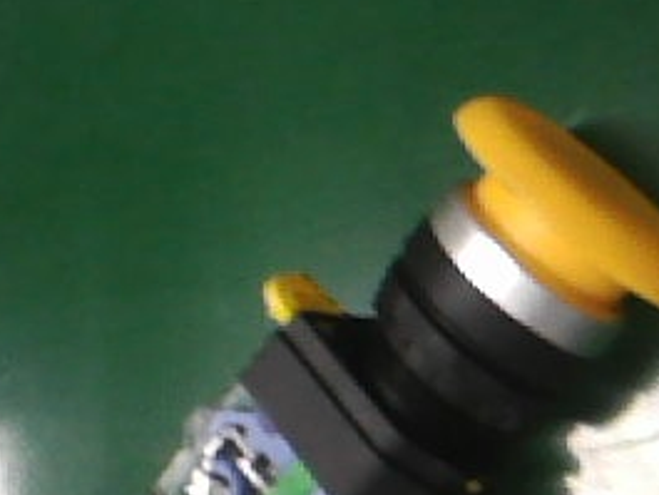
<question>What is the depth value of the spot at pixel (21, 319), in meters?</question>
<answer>0.235 m</answer>
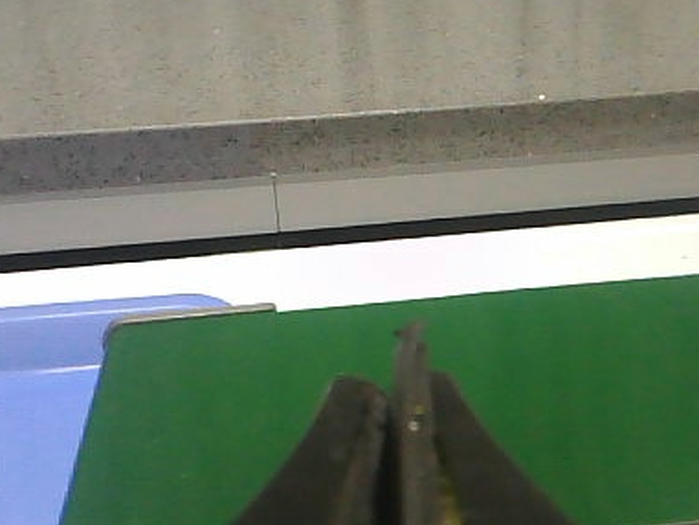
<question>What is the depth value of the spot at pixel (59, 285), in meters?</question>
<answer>0.588 m</answer>
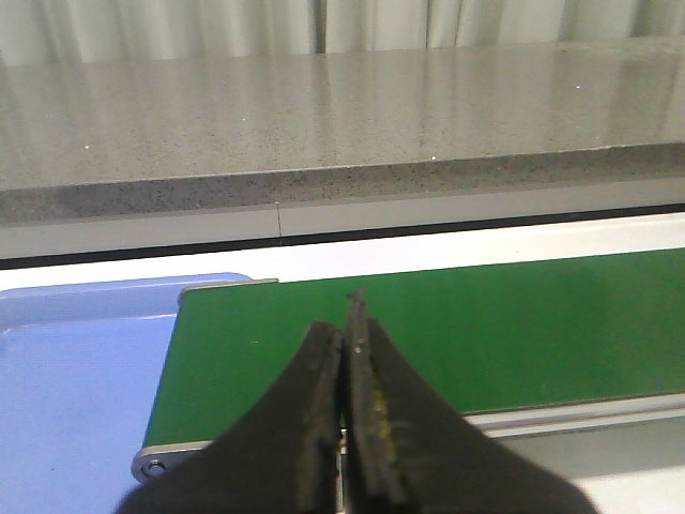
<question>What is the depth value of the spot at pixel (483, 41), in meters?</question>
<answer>1.102 m</answer>
